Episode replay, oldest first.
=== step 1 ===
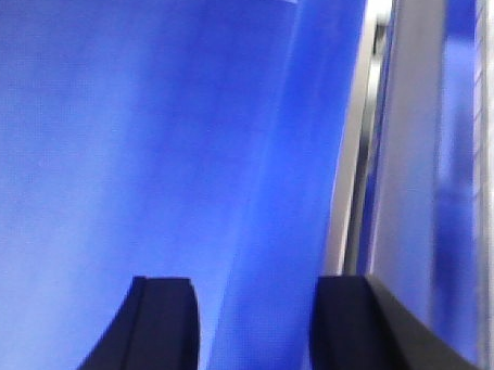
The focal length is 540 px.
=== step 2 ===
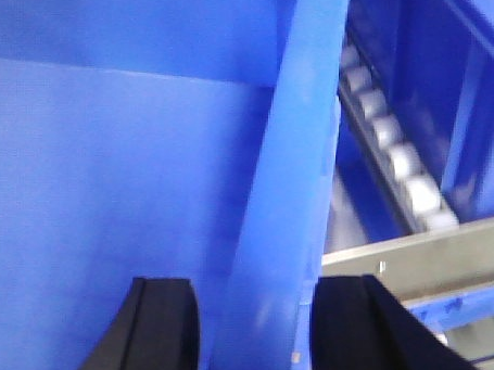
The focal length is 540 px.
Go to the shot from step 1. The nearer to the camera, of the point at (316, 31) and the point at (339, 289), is the point at (339, 289).
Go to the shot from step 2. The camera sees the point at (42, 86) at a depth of 0.37m.
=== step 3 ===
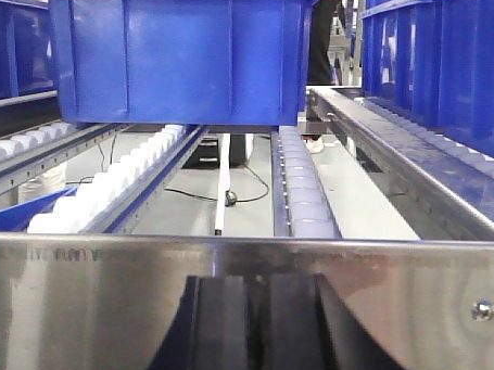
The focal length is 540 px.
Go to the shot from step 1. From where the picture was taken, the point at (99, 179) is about 0.28m away.
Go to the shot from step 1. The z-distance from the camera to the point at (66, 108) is 0.30m.
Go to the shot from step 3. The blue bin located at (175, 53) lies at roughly 0.67m from the camera.
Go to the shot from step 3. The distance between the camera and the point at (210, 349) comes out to 0.09m.
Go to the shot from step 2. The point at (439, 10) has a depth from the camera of 0.34m.
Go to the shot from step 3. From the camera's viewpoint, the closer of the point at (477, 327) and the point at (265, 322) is the point at (265, 322).
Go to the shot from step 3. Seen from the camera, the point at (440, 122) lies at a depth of 0.62m.
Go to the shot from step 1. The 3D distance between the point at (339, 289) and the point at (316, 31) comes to 0.15m.
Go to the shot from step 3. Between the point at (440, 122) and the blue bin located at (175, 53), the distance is 0.33m.
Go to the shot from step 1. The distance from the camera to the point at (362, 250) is 0.28m.
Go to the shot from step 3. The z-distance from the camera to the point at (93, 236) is 0.22m.
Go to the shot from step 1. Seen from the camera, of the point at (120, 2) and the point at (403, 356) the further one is the point at (120, 2).
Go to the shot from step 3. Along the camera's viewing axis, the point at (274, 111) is 0.70m out.
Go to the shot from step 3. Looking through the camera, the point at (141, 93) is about 0.70m away.
